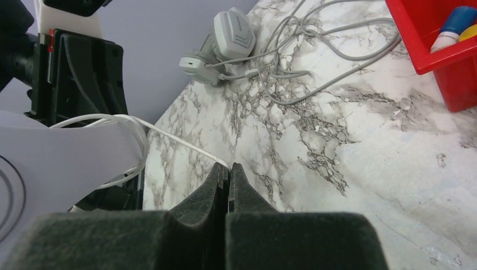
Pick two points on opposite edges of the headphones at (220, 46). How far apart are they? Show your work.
True span ≈ 15.2 cm
Edges: (184, 55), (255, 39)
Apparent span = √((255 - 184)² + (55 - 39)²) = 73 px
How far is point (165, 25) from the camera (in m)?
0.658
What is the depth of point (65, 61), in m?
0.221
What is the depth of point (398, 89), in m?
0.248
